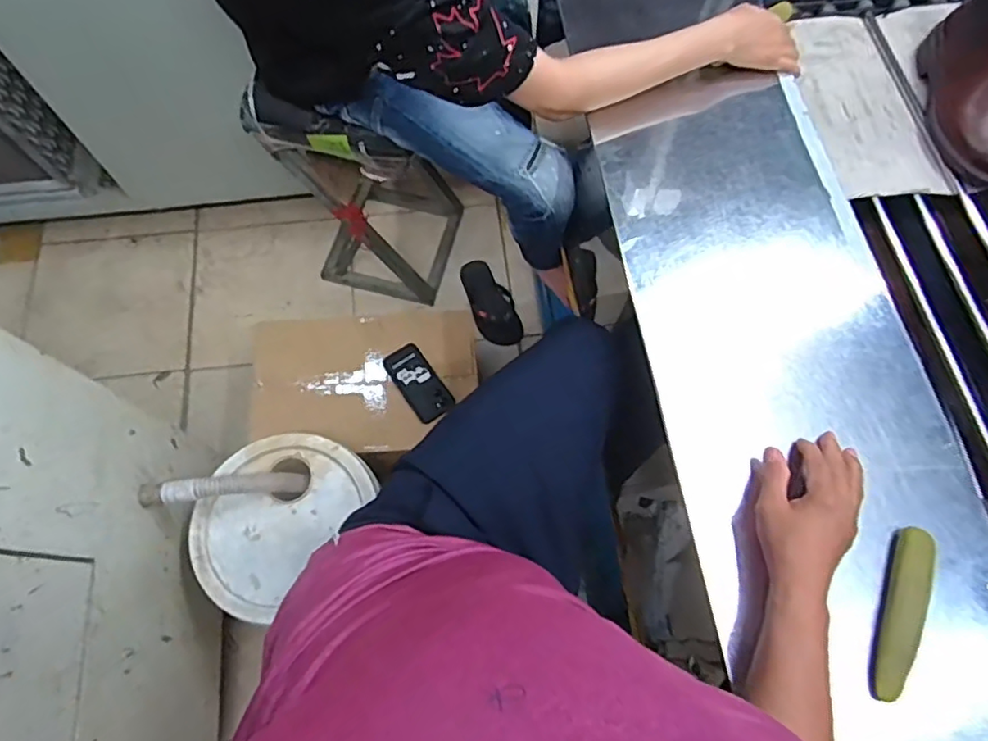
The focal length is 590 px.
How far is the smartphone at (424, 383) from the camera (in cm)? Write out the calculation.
Edges: (395, 351), (441, 416)
Physical size across the view ~ 16.2 cm
Apparent size = sqrt((441 - 395)**2 + (416 - 351)**2) = 80 px
Distance = focal length * physical size / apparent size = 590 * 16.2 / 80 = 119.5 cm
